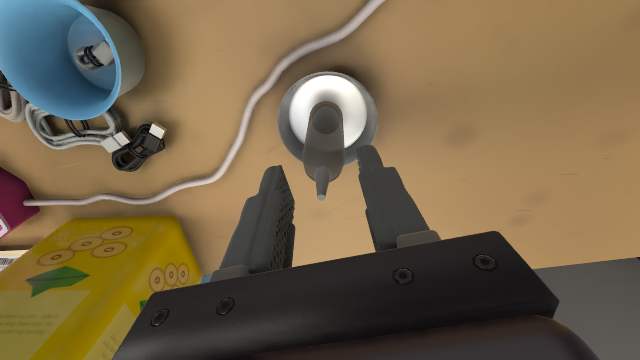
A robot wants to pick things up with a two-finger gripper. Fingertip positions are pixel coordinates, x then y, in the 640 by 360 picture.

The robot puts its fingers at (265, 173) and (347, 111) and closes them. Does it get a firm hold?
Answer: No

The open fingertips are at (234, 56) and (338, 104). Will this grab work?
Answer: No

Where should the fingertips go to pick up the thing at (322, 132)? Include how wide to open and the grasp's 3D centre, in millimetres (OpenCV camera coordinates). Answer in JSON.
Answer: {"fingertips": [[280, 173], [367, 161]], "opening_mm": 55, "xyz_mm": [2, -8, 159]}

